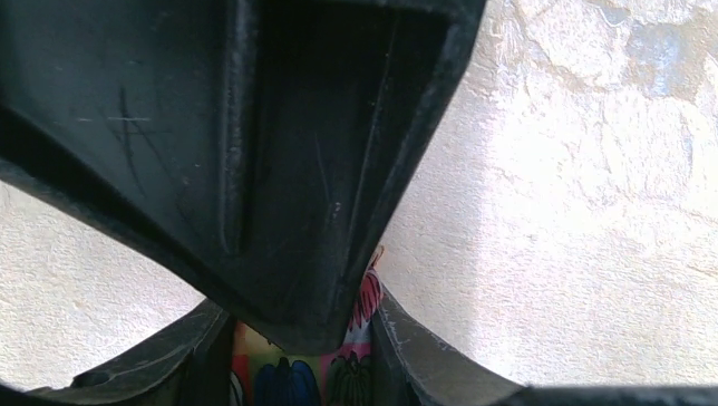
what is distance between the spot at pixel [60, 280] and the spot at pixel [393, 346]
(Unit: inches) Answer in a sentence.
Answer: Going straight from the spot at pixel [60, 280] to the spot at pixel [393, 346] covers 4.8 in.
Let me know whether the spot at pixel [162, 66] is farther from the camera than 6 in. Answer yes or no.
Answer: no
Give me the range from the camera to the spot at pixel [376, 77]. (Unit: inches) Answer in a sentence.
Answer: Seen from the camera, the spot at pixel [376, 77] lies at a depth of 2.4 in.
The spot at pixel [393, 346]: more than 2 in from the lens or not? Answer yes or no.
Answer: yes
